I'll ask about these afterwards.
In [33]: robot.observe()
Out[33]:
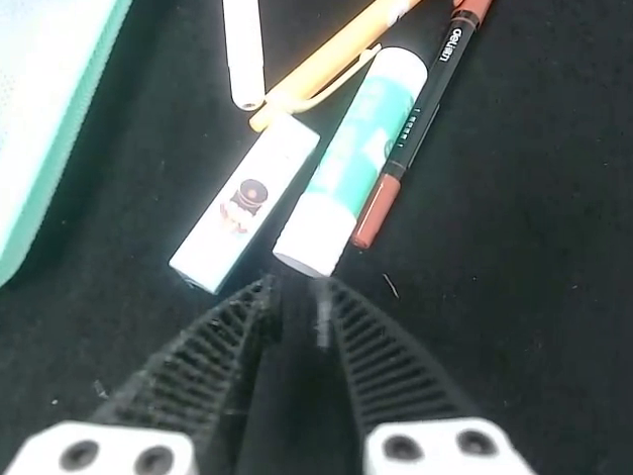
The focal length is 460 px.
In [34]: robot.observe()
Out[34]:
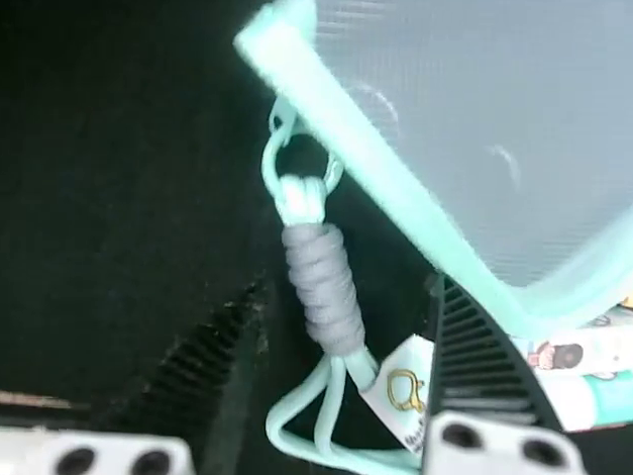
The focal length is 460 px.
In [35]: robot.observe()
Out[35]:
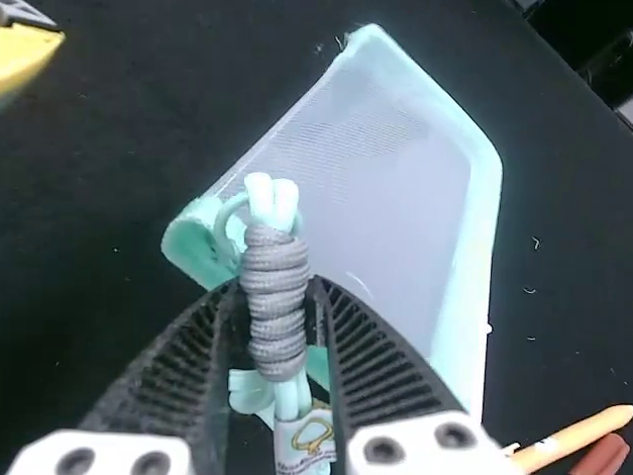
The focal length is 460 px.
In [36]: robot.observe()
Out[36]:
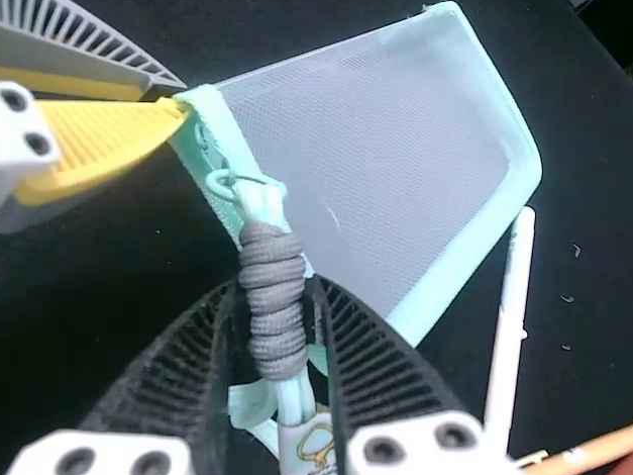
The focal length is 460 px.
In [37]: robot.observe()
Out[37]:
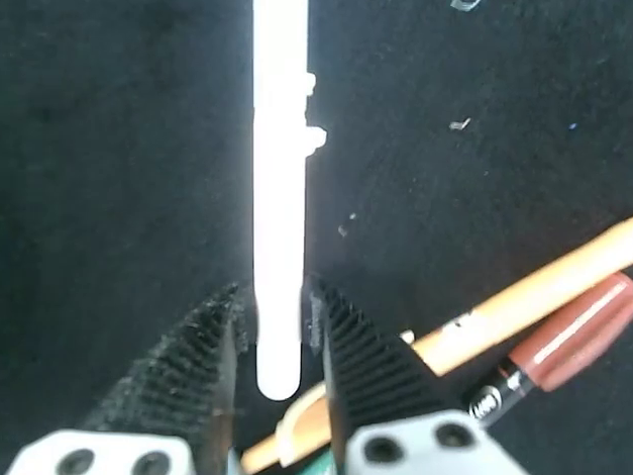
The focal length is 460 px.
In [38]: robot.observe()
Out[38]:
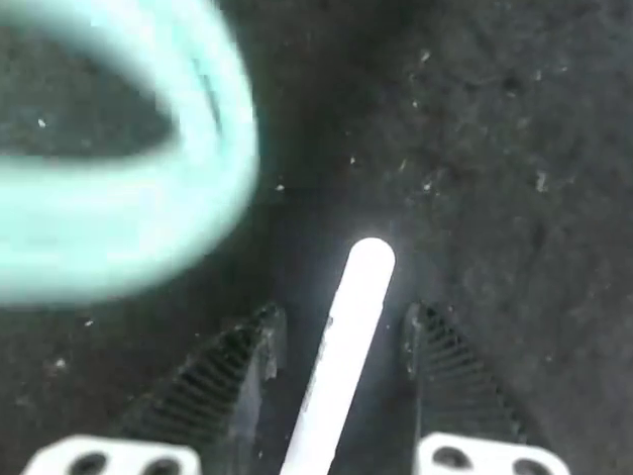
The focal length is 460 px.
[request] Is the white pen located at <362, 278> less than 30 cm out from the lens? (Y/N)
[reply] Y
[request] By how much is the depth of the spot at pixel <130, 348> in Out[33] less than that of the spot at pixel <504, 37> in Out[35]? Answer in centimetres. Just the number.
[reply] 22.2
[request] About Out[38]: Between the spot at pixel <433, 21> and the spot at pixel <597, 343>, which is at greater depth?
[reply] spot at pixel <597, 343>
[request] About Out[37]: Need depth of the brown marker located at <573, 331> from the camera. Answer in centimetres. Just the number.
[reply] 13.7
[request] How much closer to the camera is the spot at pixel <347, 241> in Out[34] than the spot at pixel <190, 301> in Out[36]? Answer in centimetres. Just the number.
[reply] 6.2
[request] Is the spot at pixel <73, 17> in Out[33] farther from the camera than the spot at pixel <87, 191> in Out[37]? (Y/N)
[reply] Y
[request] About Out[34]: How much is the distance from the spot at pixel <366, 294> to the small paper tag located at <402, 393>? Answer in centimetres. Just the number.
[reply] 3.3
